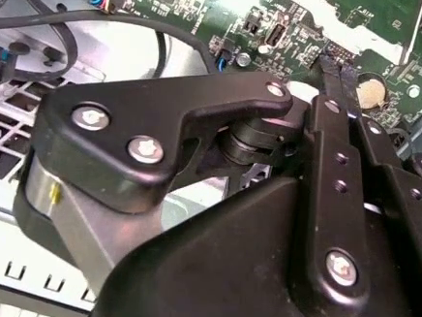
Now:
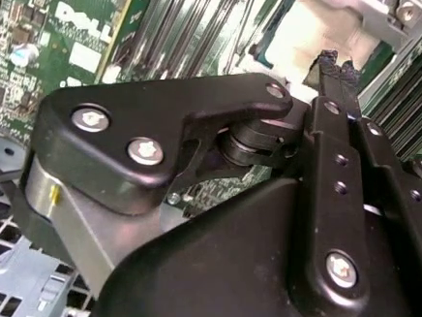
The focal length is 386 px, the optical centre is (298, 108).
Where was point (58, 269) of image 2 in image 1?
hidden
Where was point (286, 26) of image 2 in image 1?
out of view
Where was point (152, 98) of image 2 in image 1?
on the gripper
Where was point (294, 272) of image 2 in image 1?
on the gripper
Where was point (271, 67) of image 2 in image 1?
out of view
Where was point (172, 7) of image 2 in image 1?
out of view
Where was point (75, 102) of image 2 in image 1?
on the gripper
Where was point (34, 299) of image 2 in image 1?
hidden
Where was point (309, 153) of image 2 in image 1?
on the gripper
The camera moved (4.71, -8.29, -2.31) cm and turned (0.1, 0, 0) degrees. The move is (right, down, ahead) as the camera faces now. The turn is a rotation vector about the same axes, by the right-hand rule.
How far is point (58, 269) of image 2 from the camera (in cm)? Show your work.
In image 1: hidden, so can't triangulate
Depth by eye ≈ 23.9 cm
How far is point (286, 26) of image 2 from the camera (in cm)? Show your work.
In image 1: out of view, so can't triangulate
Depth by eye ≈ 17.2 cm
